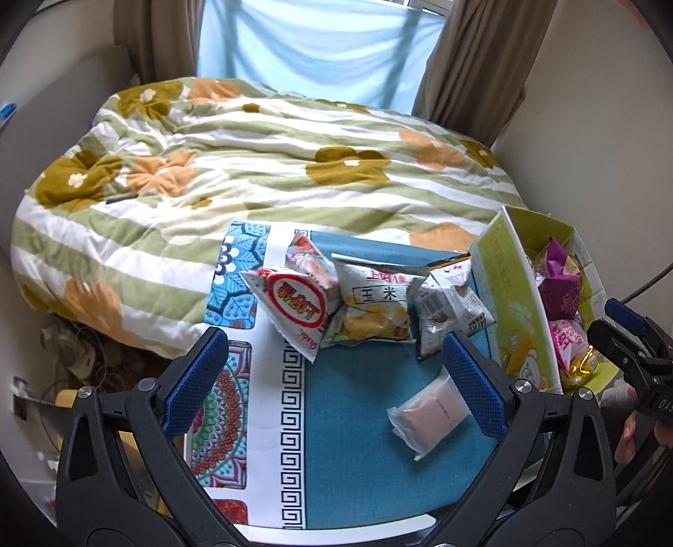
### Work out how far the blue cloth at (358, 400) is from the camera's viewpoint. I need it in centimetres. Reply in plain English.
Looks like 28.2 centimeters.

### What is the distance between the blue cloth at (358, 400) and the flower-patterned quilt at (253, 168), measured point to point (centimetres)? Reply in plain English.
The distance is about 71.6 centimeters.

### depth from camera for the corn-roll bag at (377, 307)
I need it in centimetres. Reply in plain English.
Its depth is about 27.8 centimeters.

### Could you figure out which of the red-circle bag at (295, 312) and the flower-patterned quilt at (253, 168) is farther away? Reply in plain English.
The flower-patterned quilt is the more distant one.

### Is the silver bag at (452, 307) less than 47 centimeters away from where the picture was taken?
Yes.

